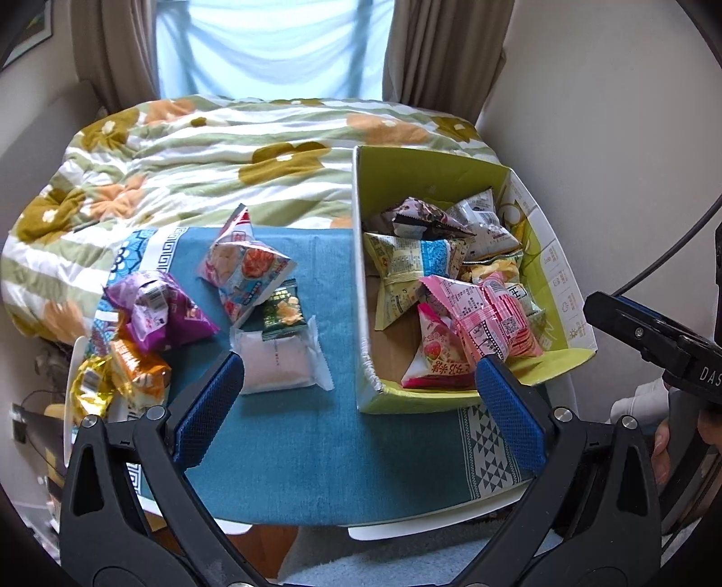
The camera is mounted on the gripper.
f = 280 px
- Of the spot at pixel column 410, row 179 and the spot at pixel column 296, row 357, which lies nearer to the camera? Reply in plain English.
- Of the spot at pixel column 410, row 179 and the spot at pixel column 296, row 357, the lower depth value goes to the spot at pixel column 296, row 357.
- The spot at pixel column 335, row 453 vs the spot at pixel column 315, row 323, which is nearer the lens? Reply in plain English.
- The nearer to the camera, of the spot at pixel column 335, row 453 and the spot at pixel column 315, row 323, is the spot at pixel column 335, row 453.
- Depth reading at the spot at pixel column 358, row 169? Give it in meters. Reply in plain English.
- In camera coordinates, the spot at pixel column 358, row 169 has a depth of 0.333 metres.
